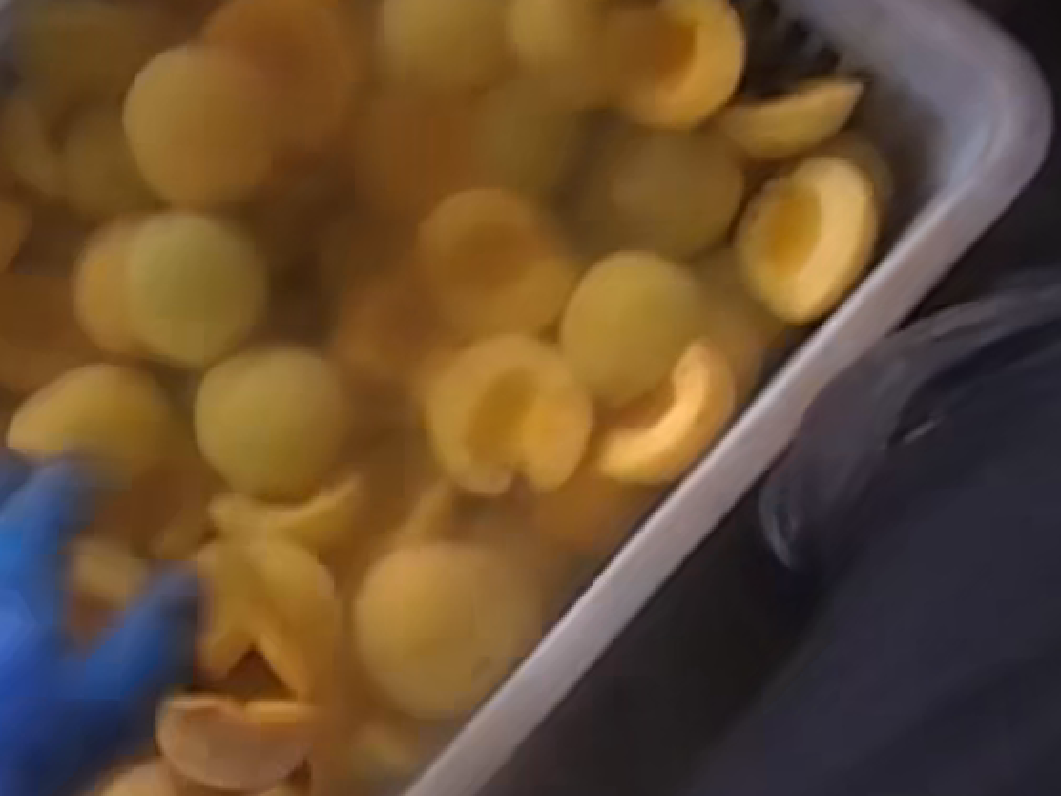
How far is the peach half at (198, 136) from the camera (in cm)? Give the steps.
Endpoints: (198, 42), (198, 209)
Physical size ≈ 6.7 cm
Apparent size = 209 - 42 = 167 px
Focal length ≈ 1310 px
Distance = focal length · physical size / apparent size = 1310 · 6.7 / 167 = 52.6 cm
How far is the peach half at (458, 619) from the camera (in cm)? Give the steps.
Endpoints: (352, 624), (542, 624)
Physical size ≈ 7.1 cm
Apparent size = 542 - 352 = 190 px
Distance = focal length · physical size / apparent size = 1310 · 7.1 / 190 = 49.0 cm
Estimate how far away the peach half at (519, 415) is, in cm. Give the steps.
Endpoints: (422, 415), (594, 415)
Physical size ≈ 6.7 cm
Apparent size = 594 - 422 = 172 px
Distance = focal length · physical size / apparent size = 1310 · 6.7 / 172 = 51.0 cm
